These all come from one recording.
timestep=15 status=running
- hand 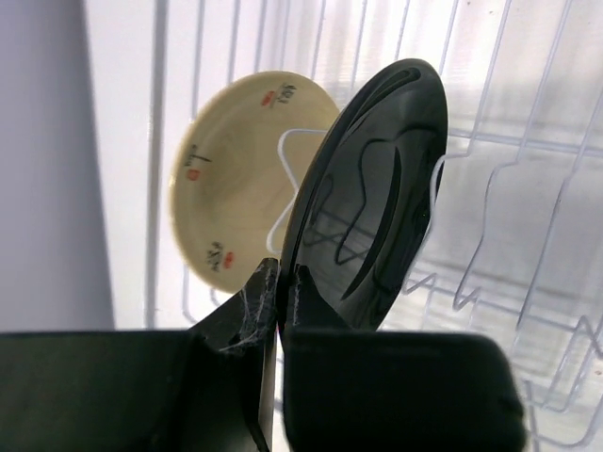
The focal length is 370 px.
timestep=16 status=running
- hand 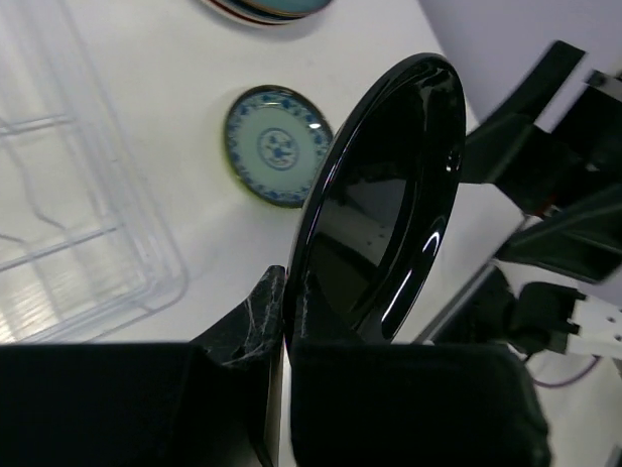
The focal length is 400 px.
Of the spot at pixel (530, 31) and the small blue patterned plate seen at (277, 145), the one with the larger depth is the spot at pixel (530, 31).
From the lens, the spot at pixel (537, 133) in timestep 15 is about 23.6 centimeters away.
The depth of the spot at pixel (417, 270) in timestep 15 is 28.9 centimeters.
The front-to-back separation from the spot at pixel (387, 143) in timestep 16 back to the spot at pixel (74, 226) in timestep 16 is 17.5 centimeters.
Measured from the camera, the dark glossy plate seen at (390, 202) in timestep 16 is 20.5 centimeters away.
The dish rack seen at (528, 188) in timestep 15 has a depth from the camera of 24.4 centimeters.
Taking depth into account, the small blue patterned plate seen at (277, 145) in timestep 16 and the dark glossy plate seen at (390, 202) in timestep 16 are 29.0 centimeters apart.
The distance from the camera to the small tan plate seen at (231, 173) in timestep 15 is 23.2 centimeters.
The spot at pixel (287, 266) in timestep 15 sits 12.3 centimeters from the camera.
